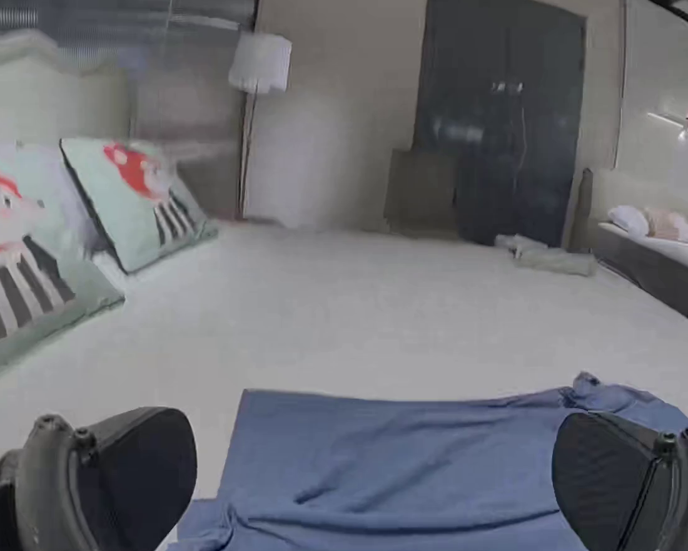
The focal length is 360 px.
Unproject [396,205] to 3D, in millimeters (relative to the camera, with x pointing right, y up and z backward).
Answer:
(285, 383, -1913)

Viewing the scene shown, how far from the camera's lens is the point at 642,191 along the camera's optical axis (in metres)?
2.320

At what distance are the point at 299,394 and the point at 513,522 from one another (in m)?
0.298

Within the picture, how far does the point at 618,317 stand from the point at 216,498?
89.9 centimetres

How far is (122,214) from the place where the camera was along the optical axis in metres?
0.787

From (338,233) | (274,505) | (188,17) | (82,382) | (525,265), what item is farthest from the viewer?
(188,17)

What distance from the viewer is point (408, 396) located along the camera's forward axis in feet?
1.513

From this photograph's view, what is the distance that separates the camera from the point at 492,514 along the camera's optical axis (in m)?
0.275

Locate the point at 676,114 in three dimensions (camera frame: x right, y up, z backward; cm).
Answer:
(323.0, 152.8, -217.5)

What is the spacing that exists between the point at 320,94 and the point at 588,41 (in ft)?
7.993

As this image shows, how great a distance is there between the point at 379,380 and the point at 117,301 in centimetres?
53.1

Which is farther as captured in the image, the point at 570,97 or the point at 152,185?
the point at 570,97

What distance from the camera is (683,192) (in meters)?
2.290

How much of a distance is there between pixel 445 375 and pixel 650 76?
12.159 ft

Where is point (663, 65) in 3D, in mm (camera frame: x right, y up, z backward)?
(3048, 1982, -2036)

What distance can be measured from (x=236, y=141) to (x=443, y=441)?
8.738 feet

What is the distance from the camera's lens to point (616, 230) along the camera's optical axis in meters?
2.201

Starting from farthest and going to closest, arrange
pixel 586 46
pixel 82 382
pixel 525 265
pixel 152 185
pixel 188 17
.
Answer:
pixel 586 46, pixel 188 17, pixel 525 265, pixel 152 185, pixel 82 382

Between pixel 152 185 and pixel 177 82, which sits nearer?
pixel 152 185

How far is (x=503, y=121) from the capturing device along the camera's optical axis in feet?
8.225

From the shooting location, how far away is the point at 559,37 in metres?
2.177

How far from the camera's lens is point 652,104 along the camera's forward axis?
220.2 centimetres

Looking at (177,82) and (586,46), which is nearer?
(177,82)
